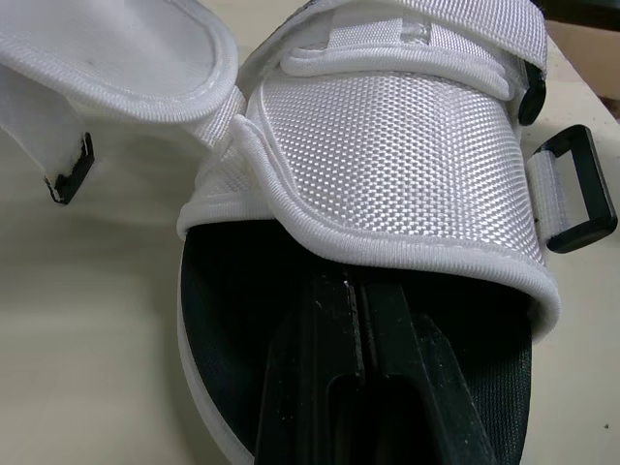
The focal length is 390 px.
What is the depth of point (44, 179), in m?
0.145
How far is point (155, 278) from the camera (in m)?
0.119
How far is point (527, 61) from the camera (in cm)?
10.8
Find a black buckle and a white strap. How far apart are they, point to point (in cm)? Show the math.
Black buckle: pixel (533, 102), depth ≈ 11.4 cm
White strap: pixel (547, 193), depth ≈ 11.2 cm
Difference in the image plane ≈ 2.8 cm
Depth difference = 11.4 - 11.2 = 0.2 cm
Straight-line distance = sqrt(difference in the image plane^2 + depth difference^2) = sqrt(2.8^2 + 0.2^2) = 2.8 cm
